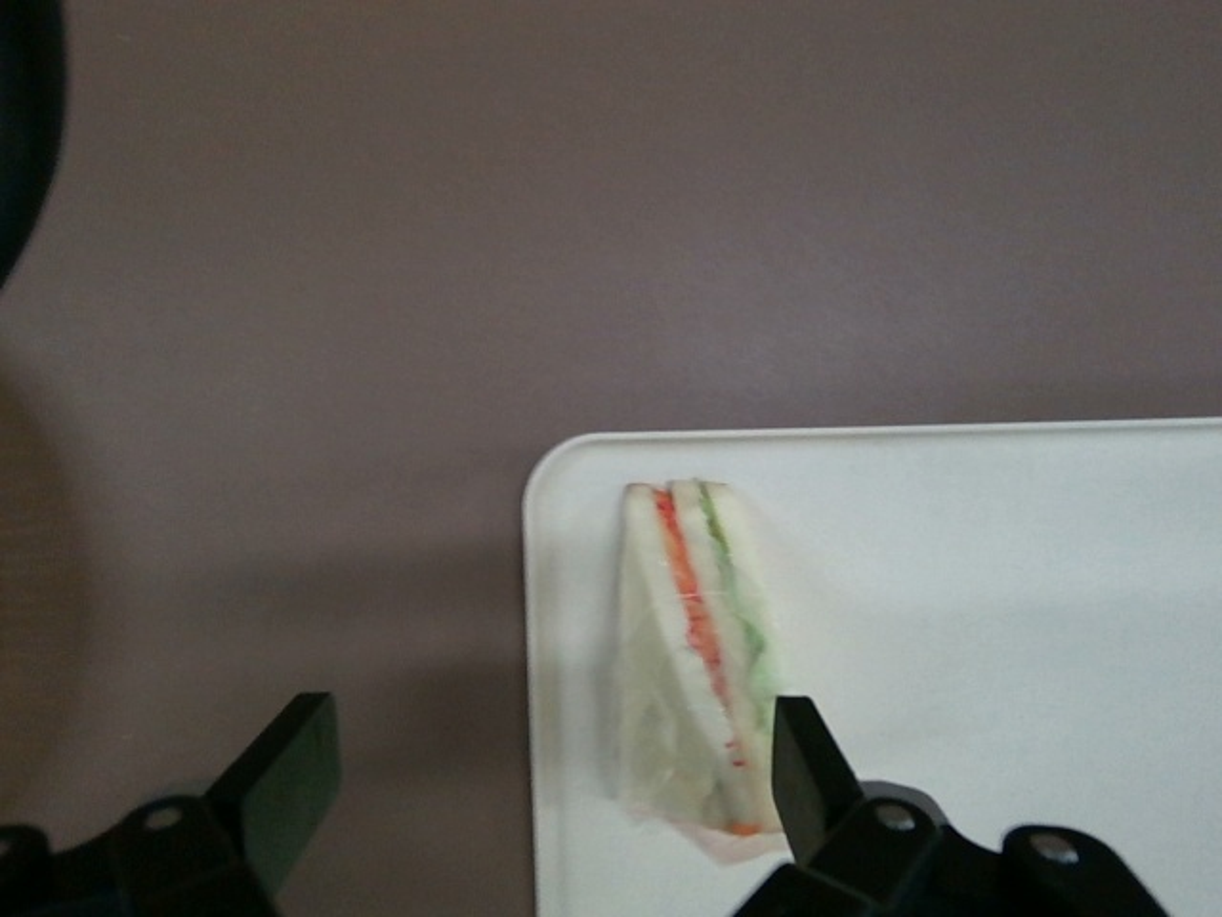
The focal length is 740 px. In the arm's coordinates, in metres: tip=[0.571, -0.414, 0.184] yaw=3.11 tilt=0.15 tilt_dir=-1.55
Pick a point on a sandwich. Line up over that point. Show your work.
Sandwich: pixel (695, 648)
Going straight down, the gripper lands at: (591, 578)
Offset right in the image ≈ 0.045 m
Offset up in the image ≈ -0.027 m
Image right, in the arm's axes = (cos(yaw), sin(yaw)) = (cos(3.11), sin(3.11)) = (-1.000, 0.032)
Image up, in the arm's axes = (-sin(yaw), cos(yaw)) = (-0.032, -1.000)
Move = offset right × image right + offset up × image up = 0.045 × (-1.000, 0.032) + (-0.027) × (-0.032, -1.000) = (-0.044, 0.028) m
Goal = tip + move = (0.571, -0.414) + (-0.044, 0.028) = (0.527, -0.386) m
Distance to move = √((-0.044)² + 0.028²) = 0.052 m
Lined up before moving (within 0.02 m)? 0.052 ≥ 0.02, so no
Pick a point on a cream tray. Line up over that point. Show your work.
Cream tray: pixel (993, 631)
Going straight down, the gripper lands at: (591, 578)
Offset right in the image ≈ 0.185 m
Offset up in the image ≈ -0.028 m
Image right, in the arm's axes = (cos(yaw), sin(yaw)) = (cos(3.11), sin(3.11)) = (-1.000, 0.032)
Image up, in the arm's axes = (-sin(yaw), cos(yaw)) = (-0.032, -1.000)
Move = offset right × image right + offset up × image up = 0.185 × (-1.000, 0.032) + (-0.028) × (-0.032, -1.000) = (-0.184, 0.034) m
Goal = tip + move = (0.571, -0.414) + (-0.184, 0.034) = (0.387, -0.380) m
Distance to move = √((-0.184)² + 0.034²) = 0.187 m
Lined up before moving (within 0.02 m)? 0.187 ≥ 0.02, so no
